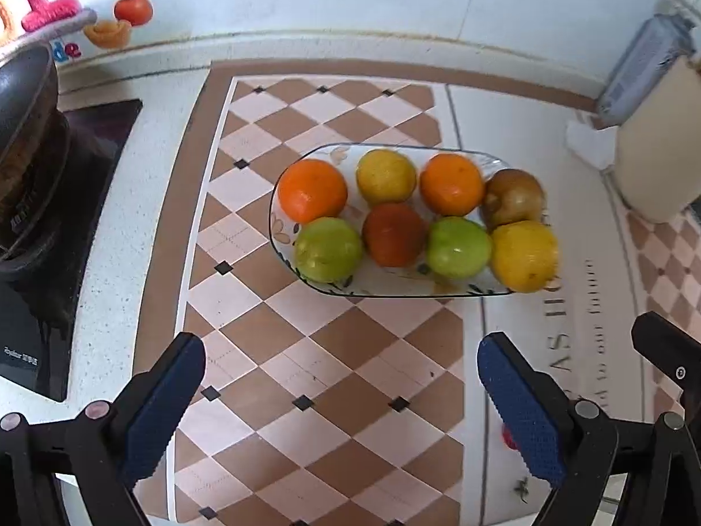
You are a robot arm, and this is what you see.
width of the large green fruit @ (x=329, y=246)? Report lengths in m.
0.056
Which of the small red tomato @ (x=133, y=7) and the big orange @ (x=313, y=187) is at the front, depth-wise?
big orange
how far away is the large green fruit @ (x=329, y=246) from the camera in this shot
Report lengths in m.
0.278
